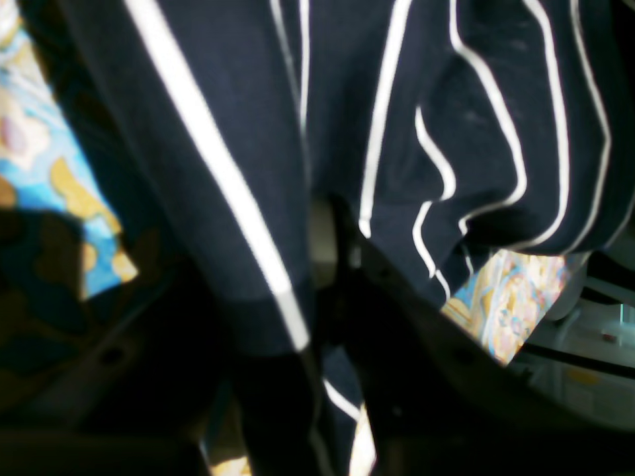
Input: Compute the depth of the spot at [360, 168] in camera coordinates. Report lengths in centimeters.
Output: 12.8 centimeters.
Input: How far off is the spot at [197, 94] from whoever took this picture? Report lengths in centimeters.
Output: Its depth is about 6.4 centimeters.
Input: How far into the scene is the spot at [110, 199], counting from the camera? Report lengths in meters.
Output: About 0.090 meters.
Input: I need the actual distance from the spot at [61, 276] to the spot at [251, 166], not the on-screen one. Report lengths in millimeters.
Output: About 58 millimeters.
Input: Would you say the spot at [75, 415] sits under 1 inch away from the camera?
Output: No
